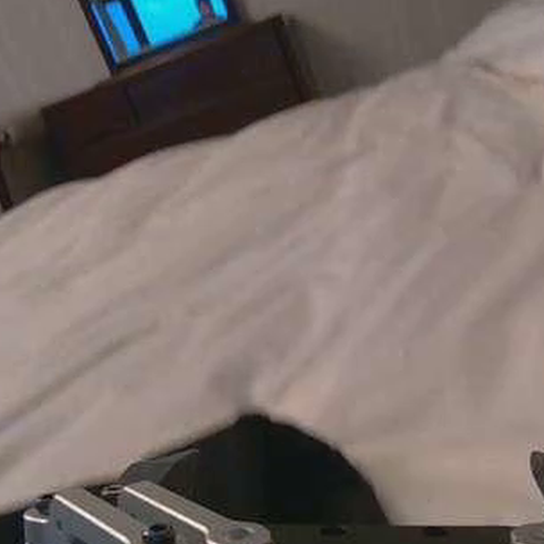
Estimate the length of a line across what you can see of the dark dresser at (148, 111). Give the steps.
Actual size ≈ 116.9 cm
Edge pixels: (52, 150), (293, 54)
Size in the image = sqrt((293 - 52)^2 + (150 - 54)^2) = 259 px
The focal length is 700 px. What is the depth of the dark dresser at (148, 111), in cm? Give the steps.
Distance = focal length * actual size / size in the image = 700 * 116.9 / 259 = 315.9 cm
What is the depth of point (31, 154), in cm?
314.8
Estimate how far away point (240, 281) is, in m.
0.588
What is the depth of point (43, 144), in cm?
320.6
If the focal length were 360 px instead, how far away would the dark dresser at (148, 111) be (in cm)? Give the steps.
Distance = focal length * actual size / size in the image = 360 * 116.9 / 259 = 162.5 cm
